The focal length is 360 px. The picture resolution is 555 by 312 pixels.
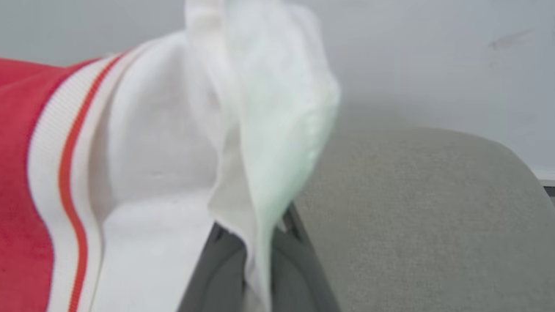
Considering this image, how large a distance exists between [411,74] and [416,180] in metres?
0.257

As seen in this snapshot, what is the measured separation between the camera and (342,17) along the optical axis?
19.51 inches

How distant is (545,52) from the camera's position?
54.5 centimetres

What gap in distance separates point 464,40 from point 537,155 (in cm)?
32.7

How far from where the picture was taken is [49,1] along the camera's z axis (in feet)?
1.520

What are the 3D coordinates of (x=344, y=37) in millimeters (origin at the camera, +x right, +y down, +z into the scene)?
(94, -168, 519)

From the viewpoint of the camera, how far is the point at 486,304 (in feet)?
0.983

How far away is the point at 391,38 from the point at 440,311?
0.374 metres

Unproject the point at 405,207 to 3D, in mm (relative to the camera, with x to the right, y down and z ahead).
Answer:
(122, 49, 352)

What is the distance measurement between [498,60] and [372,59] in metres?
0.187

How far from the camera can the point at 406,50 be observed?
53.7 centimetres

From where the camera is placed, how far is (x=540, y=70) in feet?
1.877

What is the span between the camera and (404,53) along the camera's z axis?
54.4cm

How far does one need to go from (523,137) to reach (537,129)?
25mm

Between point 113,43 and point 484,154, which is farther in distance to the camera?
point 113,43

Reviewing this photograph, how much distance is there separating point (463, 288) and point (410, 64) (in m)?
0.358

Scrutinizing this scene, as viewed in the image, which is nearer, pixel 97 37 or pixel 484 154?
pixel 484 154

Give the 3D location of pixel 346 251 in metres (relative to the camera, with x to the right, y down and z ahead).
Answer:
(0.060, 0.083, 0.316)

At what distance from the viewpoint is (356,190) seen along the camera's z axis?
358 mm

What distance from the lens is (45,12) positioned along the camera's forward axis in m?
0.474
